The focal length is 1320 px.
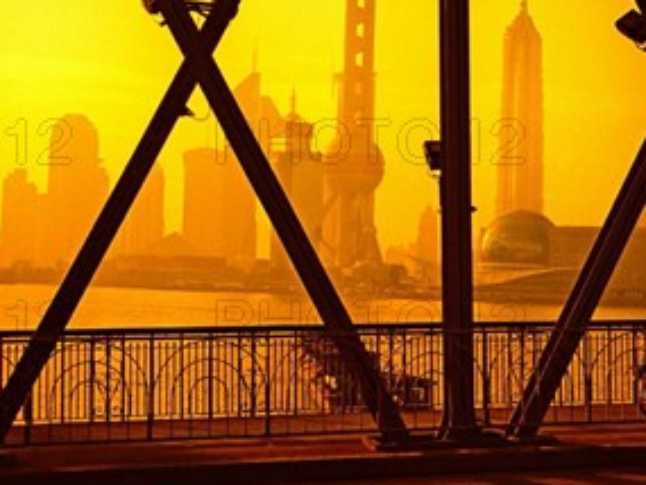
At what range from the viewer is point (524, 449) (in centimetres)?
1207

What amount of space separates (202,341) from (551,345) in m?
3.39

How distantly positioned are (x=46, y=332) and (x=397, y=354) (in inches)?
143

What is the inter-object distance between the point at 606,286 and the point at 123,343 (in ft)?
15.4

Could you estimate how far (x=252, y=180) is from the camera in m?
12.1

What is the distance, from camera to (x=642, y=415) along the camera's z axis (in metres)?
14.4

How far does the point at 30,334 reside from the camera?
12177 mm

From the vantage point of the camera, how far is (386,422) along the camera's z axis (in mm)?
12271

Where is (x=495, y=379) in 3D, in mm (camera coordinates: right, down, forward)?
(1802, 1436, 13798)

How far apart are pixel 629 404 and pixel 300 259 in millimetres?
5160

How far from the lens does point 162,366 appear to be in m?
12.8

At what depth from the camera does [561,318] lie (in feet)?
42.4

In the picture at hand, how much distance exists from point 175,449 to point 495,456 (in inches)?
116

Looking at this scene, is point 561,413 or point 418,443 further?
point 561,413

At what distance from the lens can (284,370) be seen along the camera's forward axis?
13.3 metres

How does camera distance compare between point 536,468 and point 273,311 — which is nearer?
point 536,468

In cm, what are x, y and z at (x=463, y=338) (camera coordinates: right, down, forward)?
(135, 92, 1265)

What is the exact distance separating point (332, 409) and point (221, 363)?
148 centimetres

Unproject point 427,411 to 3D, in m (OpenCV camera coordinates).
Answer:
(1.13, 1.83, 14.39)

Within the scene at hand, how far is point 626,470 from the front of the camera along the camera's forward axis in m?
11.9
